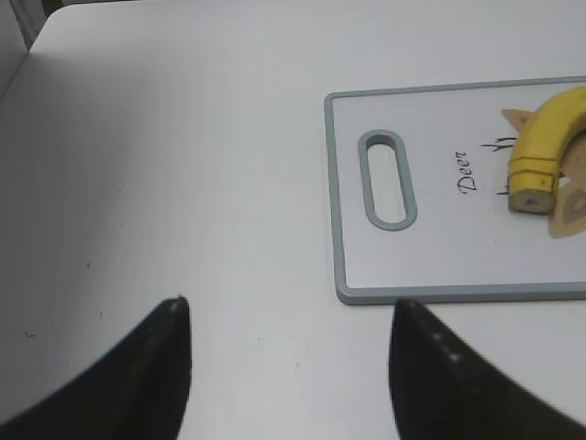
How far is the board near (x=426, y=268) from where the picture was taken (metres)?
0.387 metres.
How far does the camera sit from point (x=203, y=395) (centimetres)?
34.7 centimetres.
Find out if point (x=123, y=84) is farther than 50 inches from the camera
No.
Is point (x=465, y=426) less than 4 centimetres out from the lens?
No.
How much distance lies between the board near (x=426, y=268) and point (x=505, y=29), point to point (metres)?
0.324 metres.
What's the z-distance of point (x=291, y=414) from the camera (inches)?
13.2 inches.
